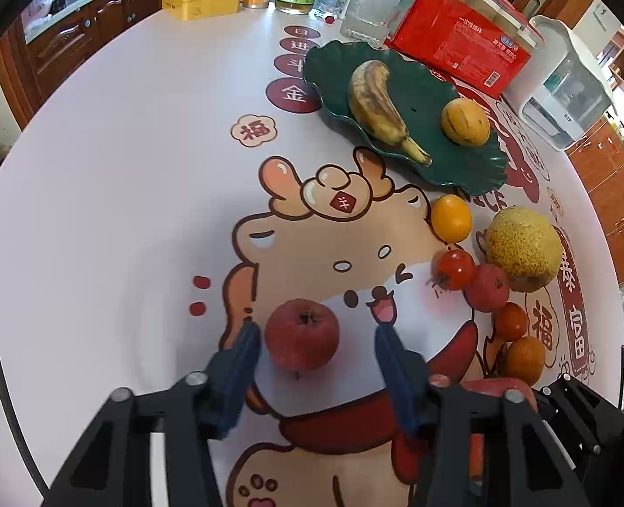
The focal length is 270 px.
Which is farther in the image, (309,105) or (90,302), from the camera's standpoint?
(309,105)

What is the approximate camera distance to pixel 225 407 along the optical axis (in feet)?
0.224

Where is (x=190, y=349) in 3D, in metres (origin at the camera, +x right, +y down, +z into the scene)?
(-0.061, 0.048, 0.118)

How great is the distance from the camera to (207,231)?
0.145m

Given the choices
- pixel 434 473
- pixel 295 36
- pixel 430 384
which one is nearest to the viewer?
pixel 434 473

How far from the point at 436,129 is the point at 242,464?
0.322 meters

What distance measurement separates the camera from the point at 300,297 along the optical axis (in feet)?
0.469

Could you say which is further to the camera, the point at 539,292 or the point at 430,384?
the point at 539,292

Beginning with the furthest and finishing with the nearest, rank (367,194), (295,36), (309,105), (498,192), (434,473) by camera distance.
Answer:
(295,36) → (498,192) → (309,105) → (367,194) → (434,473)

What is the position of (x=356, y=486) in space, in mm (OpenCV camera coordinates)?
(24, 128, 104)

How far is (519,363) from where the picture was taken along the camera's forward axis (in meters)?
0.133

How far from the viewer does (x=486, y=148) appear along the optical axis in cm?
23.9

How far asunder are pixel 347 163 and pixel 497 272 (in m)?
0.136

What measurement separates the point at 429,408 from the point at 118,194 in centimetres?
19.7

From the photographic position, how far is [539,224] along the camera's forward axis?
136mm

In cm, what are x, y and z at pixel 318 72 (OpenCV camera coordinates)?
(0.6, -16.9, 20.9)

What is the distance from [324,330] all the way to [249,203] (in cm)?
9.0

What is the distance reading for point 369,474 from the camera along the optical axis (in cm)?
10.9

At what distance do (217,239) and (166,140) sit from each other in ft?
0.314

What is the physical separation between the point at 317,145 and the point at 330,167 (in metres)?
0.024

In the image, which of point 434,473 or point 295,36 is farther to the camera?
point 295,36

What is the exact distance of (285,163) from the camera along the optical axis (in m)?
0.178

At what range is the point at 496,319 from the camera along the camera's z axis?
0.535 ft
